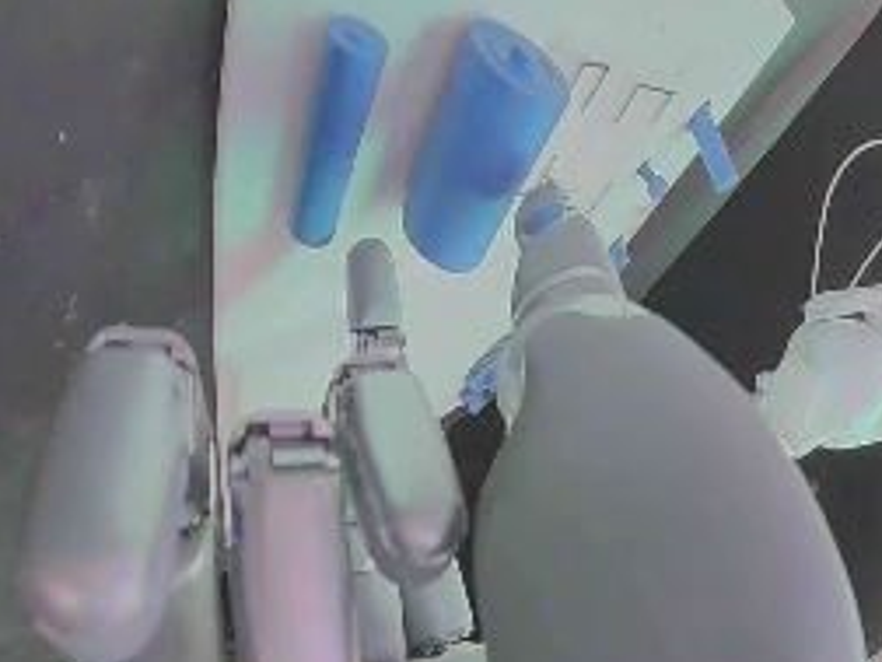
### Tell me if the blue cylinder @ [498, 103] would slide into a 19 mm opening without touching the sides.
no

